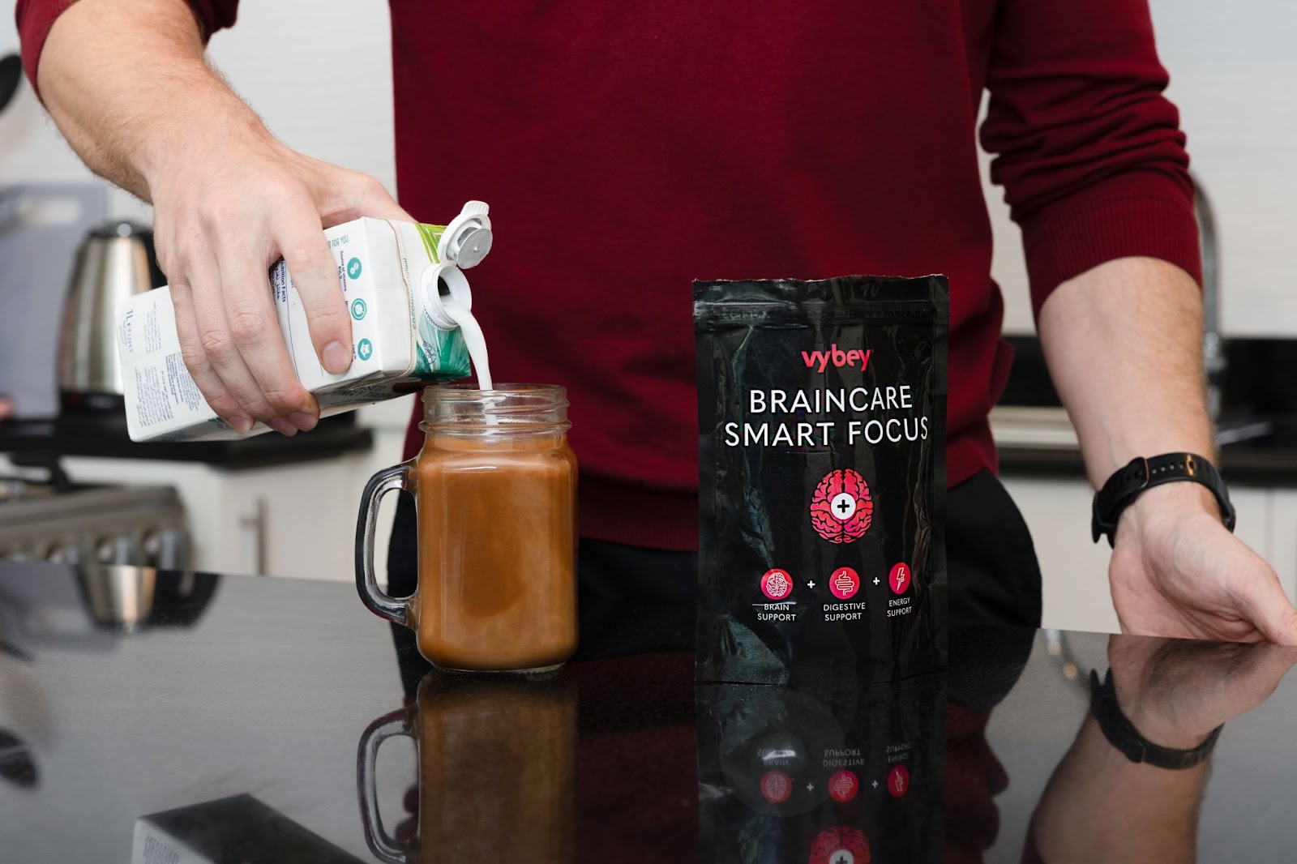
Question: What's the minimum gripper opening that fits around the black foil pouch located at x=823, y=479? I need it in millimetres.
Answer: 109

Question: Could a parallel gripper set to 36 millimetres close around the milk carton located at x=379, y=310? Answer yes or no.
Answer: No.

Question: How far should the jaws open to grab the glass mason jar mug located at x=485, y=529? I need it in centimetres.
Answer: 10.0

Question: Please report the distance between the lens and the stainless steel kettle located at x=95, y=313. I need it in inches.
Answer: 86.7

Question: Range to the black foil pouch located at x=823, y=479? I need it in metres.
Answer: 0.885

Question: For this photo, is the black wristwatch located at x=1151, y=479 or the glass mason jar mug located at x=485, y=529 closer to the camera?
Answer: glass mason jar mug

